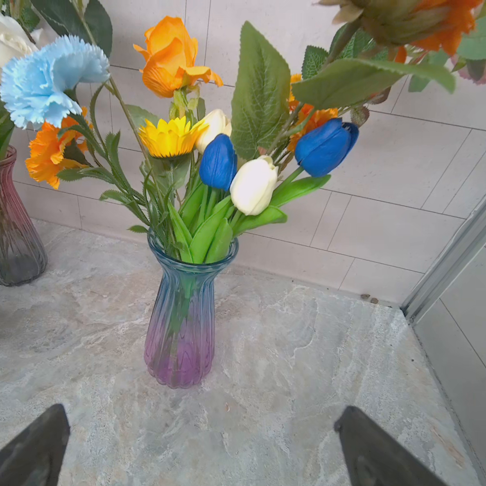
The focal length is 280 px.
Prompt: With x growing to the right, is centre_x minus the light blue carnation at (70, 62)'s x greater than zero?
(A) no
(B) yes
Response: B

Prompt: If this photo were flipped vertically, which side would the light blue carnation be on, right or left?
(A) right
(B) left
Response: B

